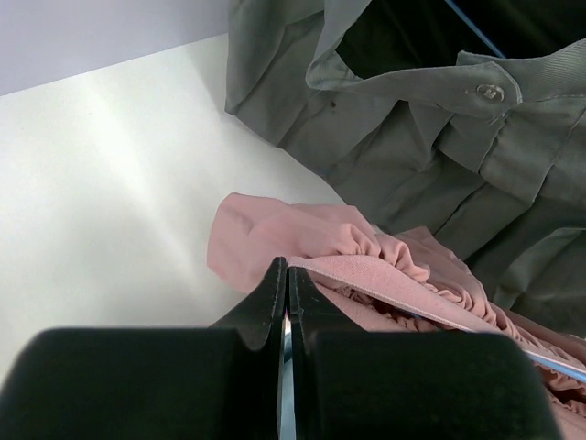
[request] Compared with the point at (74, 180), is the point at (223, 36) farther from the camera? Reply YES or NO.
[reply] YES
[request] Need to know the nearer one: the point at (451, 204) or the point at (112, 142).
[reply] the point at (451, 204)
[request] Give me the range from the camera to the point at (113, 289).
[reply] 41.9 centimeters
[request] Is the point at (63, 184) in excess of 30 centimeters from the lens? Reply YES or NO.
[reply] YES
[request] Compute the depth of the point at (23, 312) in camera coordinates.
[reply] 39.2 centimeters
[request] Kindly provide the distance between the point at (451, 204) and the point at (23, 312).
[reply] 49.4 centimeters
[request] need distance the point at (112, 142) to the point at (74, 180)
[reply] 6.8 centimeters
[request] Judging from the image, how far is the point at (223, 36) from the point at (63, 184)?
[reply] 32.4 centimeters
